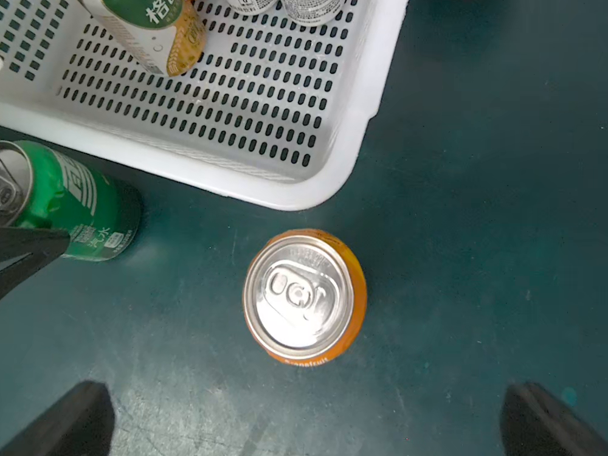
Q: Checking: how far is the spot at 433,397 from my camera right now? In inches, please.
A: Depth: 12 in.
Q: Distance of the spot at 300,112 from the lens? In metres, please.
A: Its depth is about 0.34 m.
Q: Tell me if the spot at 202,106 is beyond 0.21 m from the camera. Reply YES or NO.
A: YES
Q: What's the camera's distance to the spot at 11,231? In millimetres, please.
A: That's 224 mm.
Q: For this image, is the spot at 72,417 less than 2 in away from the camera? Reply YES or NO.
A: NO
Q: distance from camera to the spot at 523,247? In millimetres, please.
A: Looks like 308 mm.
